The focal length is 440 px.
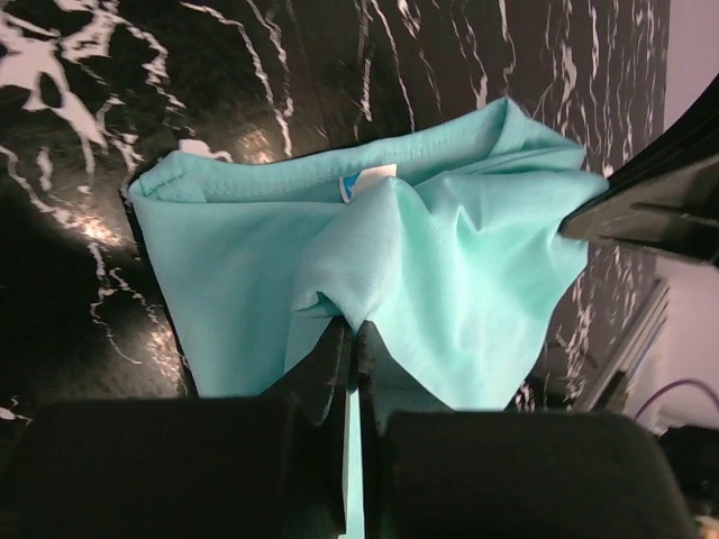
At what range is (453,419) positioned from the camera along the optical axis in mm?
33

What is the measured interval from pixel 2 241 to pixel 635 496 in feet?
0.520

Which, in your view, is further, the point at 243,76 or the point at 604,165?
the point at 604,165

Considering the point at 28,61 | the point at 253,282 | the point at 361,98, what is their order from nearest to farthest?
the point at 28,61
the point at 253,282
the point at 361,98

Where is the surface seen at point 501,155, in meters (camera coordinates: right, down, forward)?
(0.075, -0.063, 0.232)

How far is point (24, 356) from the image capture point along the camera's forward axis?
13.5 cm

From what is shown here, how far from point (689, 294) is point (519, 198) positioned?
65.4 cm

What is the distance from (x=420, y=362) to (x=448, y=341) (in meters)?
0.019

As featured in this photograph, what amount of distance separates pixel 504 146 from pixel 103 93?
18.3 cm

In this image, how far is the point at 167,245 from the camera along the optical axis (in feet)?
0.510

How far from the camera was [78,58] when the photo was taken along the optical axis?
13.1 cm

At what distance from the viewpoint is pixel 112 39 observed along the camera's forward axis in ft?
0.446

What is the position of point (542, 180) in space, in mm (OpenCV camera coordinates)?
(92, -48, 222)

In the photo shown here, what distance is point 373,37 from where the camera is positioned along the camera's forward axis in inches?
8.11

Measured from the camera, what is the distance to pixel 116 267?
5.83 inches

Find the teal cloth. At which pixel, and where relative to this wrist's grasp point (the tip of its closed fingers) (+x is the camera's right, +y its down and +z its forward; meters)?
(371, 270), offset (0.005, -0.021, 0.000)

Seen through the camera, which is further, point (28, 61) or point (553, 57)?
point (553, 57)

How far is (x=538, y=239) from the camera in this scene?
231mm
